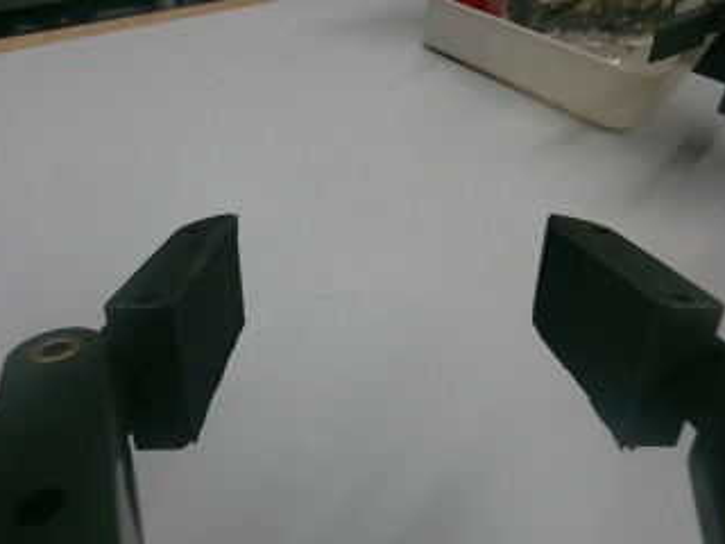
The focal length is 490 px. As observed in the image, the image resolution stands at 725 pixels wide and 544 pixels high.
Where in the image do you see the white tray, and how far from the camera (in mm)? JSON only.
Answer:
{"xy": [560, 69], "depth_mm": 396}

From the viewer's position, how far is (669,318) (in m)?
0.074

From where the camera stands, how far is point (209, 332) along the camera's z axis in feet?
0.285

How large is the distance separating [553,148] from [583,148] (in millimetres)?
26

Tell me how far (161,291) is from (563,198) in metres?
0.300

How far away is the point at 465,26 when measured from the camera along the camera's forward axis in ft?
1.411

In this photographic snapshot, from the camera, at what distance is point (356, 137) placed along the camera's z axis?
1.125 ft

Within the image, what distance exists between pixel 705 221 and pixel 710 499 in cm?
32.6

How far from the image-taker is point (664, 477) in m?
0.193

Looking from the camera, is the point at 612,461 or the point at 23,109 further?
the point at 23,109

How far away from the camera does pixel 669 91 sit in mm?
421

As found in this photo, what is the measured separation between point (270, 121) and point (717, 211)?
315mm

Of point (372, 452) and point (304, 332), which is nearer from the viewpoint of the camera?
point (372, 452)

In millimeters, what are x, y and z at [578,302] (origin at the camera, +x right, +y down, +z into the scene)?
(41, 6, 93)

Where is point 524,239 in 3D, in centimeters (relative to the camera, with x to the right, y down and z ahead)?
(9.4, -1.9, 28.7)

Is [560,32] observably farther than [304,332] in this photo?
Yes

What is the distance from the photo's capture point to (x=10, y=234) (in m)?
0.236

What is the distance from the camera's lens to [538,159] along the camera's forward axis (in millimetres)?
354
